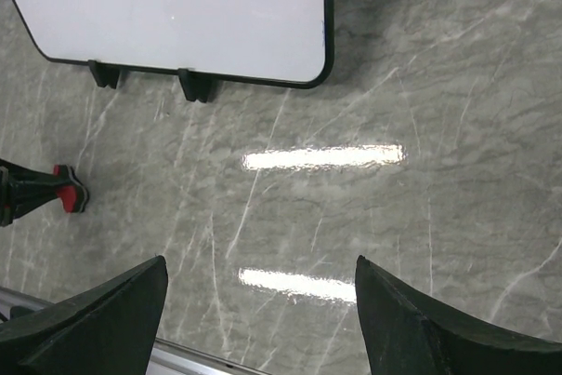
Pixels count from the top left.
[request] Robot, how far forward along the approach axis is the whiteboard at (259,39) from your fingertips in centimeters?
[reply] 20.8
